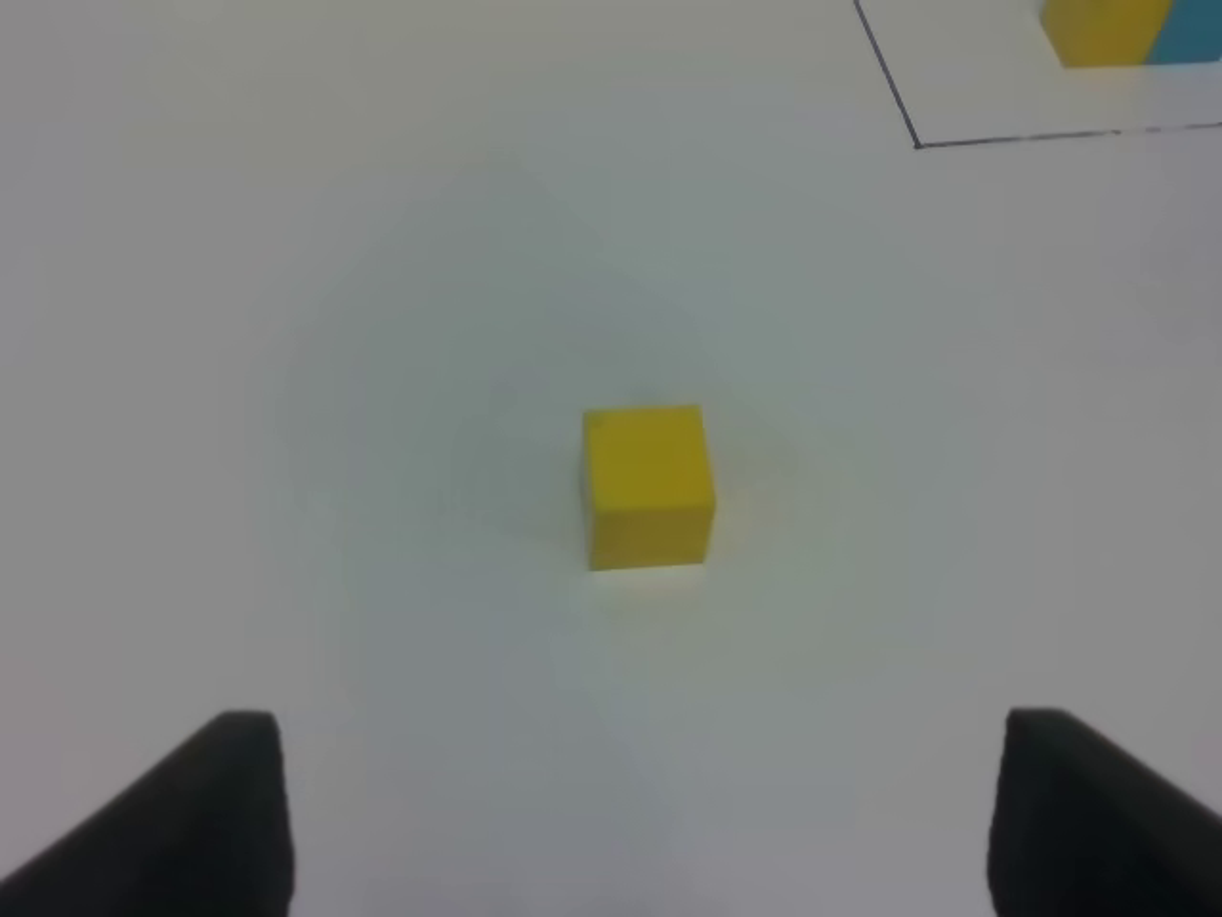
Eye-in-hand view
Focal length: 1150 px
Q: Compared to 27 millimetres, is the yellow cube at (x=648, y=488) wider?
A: yes
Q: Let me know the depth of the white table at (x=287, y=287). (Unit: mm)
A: 446 millimetres
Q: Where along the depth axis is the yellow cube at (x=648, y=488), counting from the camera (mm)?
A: 362 millimetres
